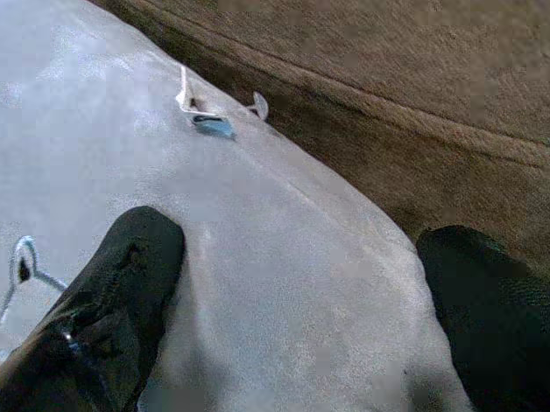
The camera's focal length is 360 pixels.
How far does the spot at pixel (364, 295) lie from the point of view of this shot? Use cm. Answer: 8.4 cm
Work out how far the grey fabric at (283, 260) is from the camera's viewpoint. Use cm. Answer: 8.8 cm
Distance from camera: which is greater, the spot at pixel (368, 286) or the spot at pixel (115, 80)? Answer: the spot at pixel (115, 80)
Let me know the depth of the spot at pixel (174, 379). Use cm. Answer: 8.0 cm
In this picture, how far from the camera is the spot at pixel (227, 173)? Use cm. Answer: 10.0 cm
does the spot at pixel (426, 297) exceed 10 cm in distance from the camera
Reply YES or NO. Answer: NO
